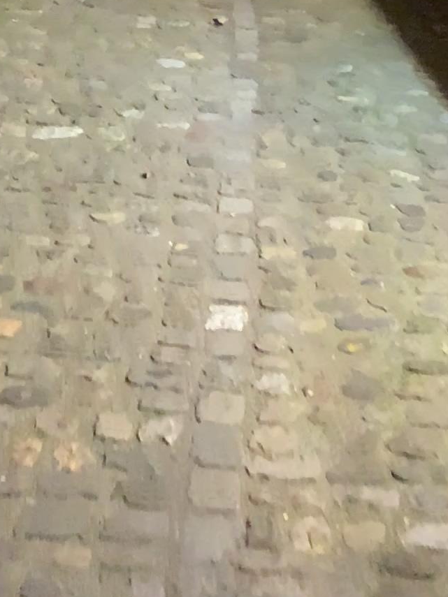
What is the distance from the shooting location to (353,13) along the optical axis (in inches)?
165

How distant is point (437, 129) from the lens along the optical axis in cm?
321

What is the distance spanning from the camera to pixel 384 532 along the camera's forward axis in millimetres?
1759

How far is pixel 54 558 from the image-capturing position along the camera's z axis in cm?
170

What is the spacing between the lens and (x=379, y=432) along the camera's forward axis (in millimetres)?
1977

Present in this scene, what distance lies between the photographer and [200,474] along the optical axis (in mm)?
1884

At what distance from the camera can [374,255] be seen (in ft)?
8.32

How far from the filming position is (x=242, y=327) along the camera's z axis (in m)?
2.27

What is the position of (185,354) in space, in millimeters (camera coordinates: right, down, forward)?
(-75, 109, 2189)

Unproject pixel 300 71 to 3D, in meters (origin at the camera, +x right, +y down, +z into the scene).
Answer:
(0.25, -0.74, 3.60)

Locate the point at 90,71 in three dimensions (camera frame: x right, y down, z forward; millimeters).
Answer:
(-418, -716, 3510)

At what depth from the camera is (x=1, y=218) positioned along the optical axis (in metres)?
2.65
